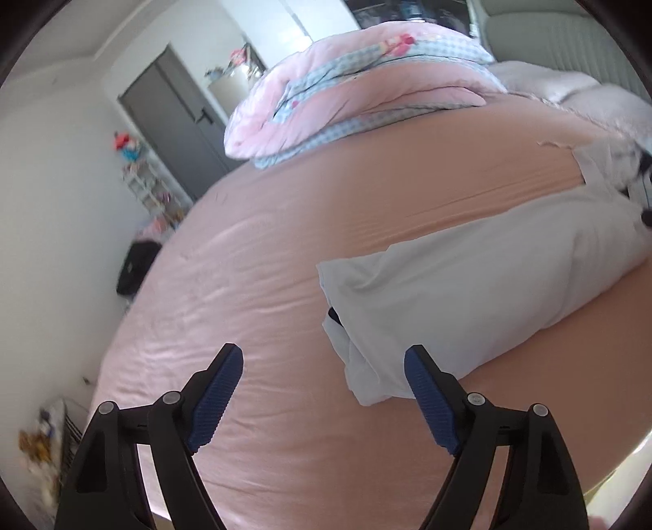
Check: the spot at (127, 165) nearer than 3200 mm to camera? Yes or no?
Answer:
Yes.
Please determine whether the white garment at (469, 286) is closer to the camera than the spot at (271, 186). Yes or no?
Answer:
Yes.
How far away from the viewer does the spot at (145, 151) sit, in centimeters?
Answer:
193.8 cm.
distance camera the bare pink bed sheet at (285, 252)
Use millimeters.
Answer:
396 mm.
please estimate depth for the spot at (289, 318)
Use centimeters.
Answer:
29.0 cm.
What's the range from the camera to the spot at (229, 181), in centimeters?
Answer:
108.8 cm.
